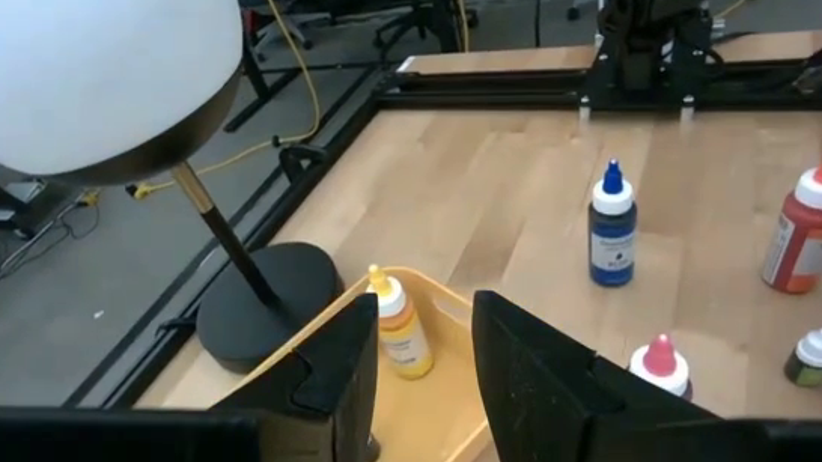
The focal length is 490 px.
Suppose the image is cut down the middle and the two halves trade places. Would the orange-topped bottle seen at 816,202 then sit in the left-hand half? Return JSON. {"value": "yes"}
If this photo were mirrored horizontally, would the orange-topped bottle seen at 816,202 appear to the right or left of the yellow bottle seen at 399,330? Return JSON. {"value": "left"}
